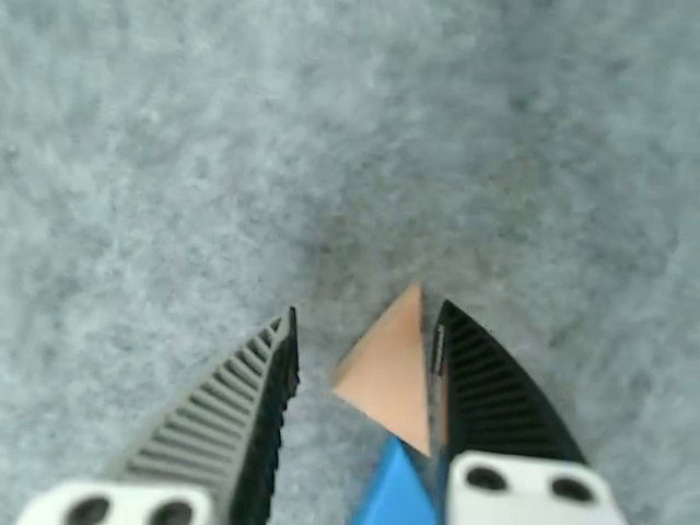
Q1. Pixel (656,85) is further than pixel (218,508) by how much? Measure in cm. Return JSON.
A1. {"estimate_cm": 5.5}

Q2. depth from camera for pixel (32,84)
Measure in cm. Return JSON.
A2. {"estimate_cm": 12.5}

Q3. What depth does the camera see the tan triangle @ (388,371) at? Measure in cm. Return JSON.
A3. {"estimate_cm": 13.2}

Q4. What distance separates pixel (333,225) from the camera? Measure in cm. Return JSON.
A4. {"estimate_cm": 12.9}

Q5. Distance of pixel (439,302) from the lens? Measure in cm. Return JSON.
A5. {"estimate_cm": 13.5}

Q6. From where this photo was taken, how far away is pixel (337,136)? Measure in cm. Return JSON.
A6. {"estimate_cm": 12.7}

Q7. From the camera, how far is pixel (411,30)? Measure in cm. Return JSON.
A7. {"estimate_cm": 12.5}

